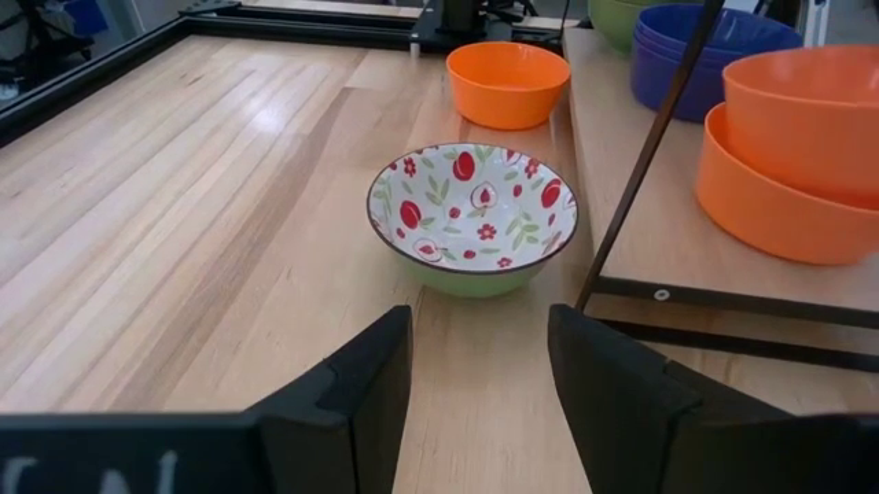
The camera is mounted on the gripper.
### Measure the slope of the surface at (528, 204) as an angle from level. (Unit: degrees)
62°

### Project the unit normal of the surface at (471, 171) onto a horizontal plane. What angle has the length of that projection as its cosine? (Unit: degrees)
23°

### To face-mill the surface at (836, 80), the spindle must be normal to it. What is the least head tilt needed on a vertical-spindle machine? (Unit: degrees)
54°

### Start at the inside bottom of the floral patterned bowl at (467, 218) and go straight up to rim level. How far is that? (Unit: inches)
1.8 in

